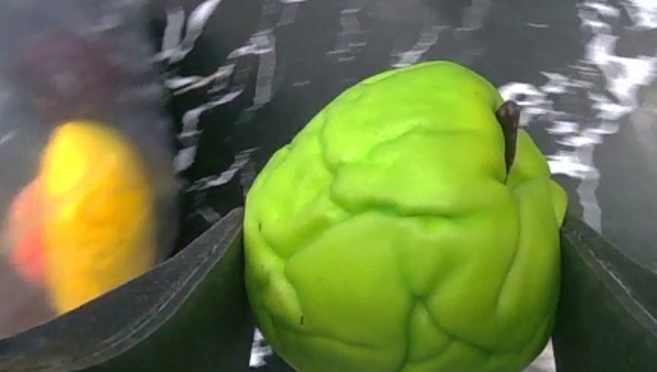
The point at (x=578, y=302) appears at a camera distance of 4.4in.
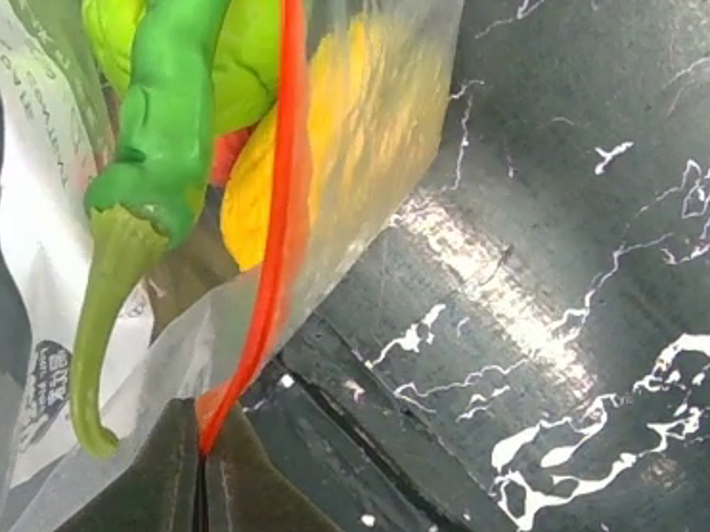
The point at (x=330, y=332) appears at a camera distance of 15.0in.
